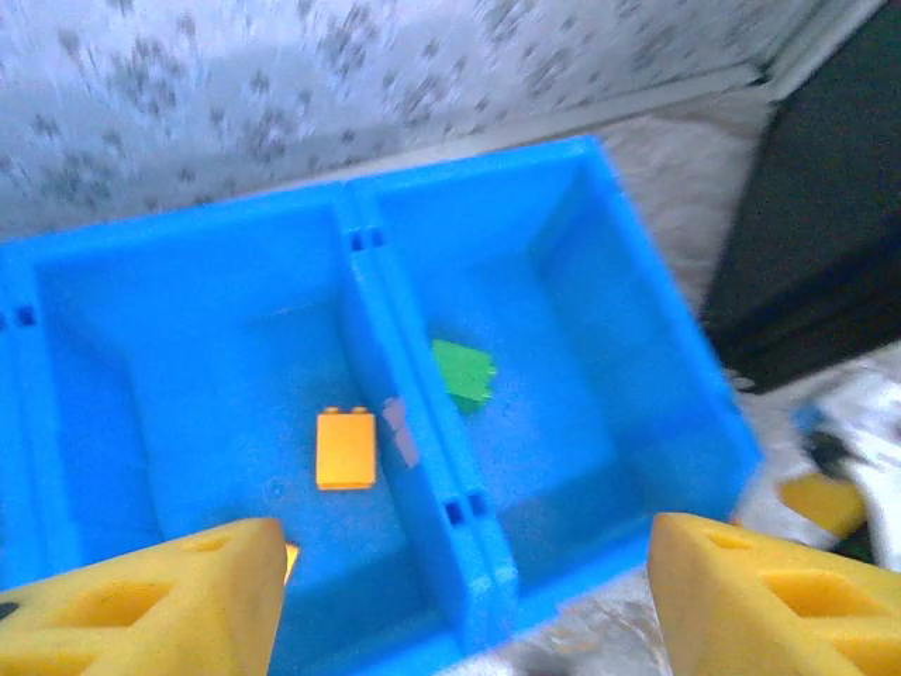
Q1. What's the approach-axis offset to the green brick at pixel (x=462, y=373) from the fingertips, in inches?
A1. 9 in

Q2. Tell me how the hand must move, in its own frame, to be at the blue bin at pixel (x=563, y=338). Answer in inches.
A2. right 3 in, down 4 in and forward 11 in

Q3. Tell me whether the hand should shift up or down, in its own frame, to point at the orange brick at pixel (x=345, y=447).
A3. down

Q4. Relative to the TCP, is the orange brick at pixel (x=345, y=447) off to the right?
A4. no

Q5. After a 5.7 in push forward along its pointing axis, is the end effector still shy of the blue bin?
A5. yes

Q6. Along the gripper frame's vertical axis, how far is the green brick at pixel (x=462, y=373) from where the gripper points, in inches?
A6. down 4 in

